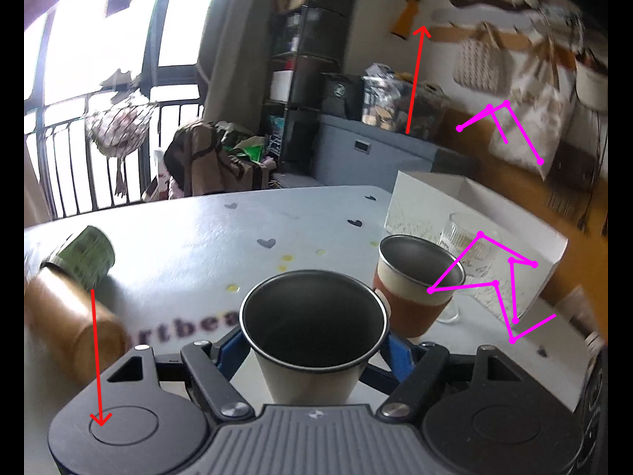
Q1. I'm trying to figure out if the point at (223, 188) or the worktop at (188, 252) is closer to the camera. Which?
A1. the worktop at (188, 252)

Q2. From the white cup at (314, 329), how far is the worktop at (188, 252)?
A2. approximately 26.0 cm

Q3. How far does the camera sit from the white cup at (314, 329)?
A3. approximately 16.1 cm

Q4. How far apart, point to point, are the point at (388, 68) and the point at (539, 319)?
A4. approximately 104.9 cm

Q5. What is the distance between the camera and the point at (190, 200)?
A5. approximately 48.4 cm

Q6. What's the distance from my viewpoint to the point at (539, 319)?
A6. approximately 33.9 cm

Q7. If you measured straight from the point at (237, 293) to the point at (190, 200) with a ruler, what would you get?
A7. approximately 29.1 cm

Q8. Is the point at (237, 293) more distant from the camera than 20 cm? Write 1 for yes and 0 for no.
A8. 1

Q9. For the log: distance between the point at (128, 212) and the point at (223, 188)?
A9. approximately 52.3 cm

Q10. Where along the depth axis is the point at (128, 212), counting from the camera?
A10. approximately 41.1 cm

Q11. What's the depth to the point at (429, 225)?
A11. approximately 40.9 cm

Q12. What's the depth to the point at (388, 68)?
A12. approximately 87.3 cm

